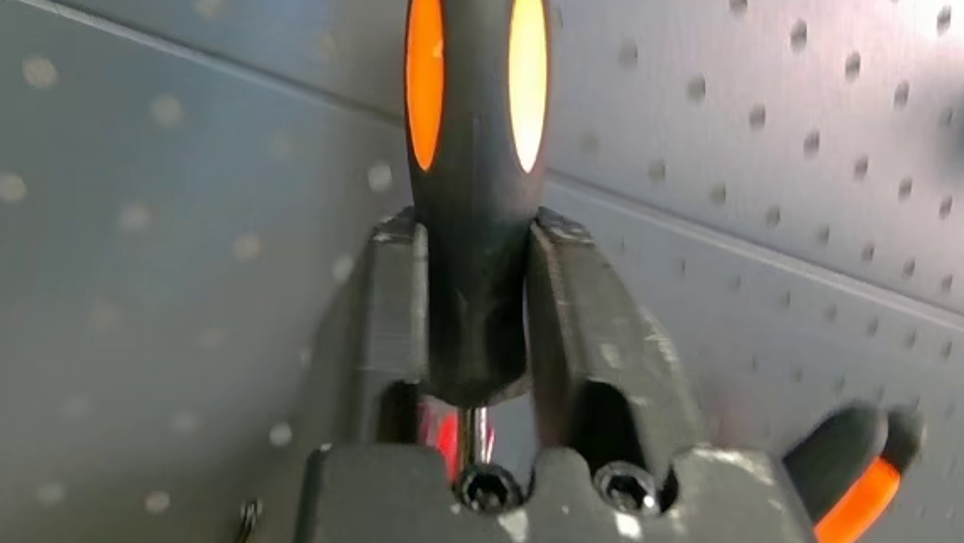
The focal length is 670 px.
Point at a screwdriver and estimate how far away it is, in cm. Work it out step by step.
Position in the image: (474, 141)
Endpoints: (406, 147), (542, 147)
Size in pixels = 542 - 406 = 136 px
Physical size ≈ 2.3 cm
Depth = focal length · physical size / size in pixels = 670 · 2.3 / 136 = 11.3 cm
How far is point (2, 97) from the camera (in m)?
0.127
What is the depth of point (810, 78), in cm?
19.2
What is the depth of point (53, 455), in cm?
15.4
